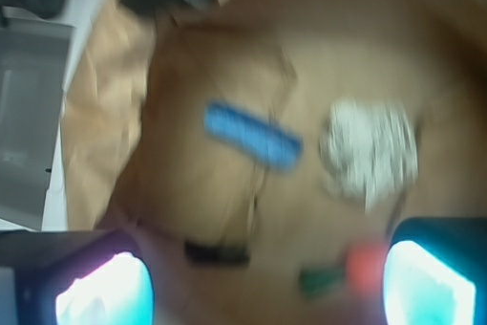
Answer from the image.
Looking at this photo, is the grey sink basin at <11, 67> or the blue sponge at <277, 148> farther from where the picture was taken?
grey sink basin
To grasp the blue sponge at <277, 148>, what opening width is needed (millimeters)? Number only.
23
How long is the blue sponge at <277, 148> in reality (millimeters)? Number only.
68
